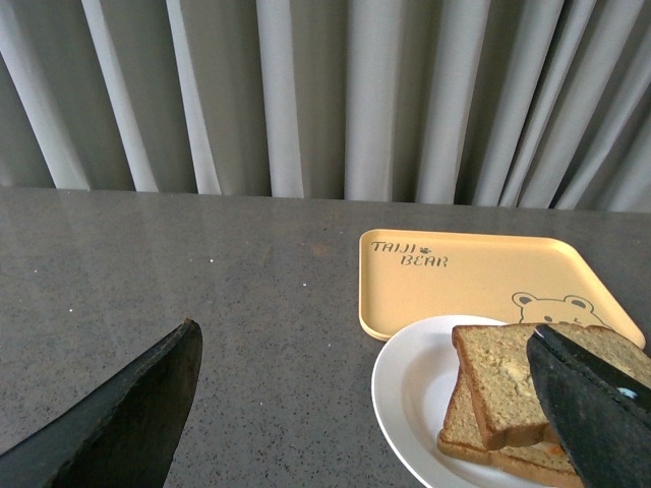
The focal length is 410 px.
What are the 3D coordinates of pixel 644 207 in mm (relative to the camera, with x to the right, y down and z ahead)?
(541, -70, 680)

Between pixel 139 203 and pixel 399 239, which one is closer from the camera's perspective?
pixel 399 239

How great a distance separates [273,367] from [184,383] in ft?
1.057

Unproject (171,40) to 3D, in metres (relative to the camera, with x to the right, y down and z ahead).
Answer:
(-0.232, -0.316, 0.608)

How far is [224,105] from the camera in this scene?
0.634m

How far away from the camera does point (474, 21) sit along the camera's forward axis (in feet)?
1.710

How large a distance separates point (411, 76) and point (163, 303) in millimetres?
475

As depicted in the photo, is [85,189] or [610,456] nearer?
[610,456]

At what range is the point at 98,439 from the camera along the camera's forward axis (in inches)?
2.45

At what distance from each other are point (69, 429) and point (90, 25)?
0.673 metres

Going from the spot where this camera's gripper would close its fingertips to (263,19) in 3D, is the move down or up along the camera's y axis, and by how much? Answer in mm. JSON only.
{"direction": "up", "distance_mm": 338}

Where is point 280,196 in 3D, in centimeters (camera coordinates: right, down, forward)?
(-8.1, -9.6, 73.9)

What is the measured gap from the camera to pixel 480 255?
567mm

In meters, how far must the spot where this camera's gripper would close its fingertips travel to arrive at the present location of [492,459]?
0.275

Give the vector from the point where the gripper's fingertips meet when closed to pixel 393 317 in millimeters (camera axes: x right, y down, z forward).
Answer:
(68, 56, 358)

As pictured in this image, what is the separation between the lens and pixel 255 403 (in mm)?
363

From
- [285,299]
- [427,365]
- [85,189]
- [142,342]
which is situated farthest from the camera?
[85,189]

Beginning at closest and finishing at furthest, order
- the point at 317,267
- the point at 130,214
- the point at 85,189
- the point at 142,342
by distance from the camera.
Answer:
the point at 142,342 < the point at 317,267 < the point at 130,214 < the point at 85,189

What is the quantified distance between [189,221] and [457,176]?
449 millimetres

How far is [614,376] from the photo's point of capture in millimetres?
79

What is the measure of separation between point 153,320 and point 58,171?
1.503ft

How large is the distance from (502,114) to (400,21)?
0.699 ft

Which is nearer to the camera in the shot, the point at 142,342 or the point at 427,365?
the point at 427,365

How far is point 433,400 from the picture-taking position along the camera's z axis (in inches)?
14.52

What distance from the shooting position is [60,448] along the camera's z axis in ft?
0.197

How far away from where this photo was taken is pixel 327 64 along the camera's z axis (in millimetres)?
623

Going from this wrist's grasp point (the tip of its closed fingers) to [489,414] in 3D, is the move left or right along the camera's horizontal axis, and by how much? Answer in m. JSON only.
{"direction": "right", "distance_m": 0.107}
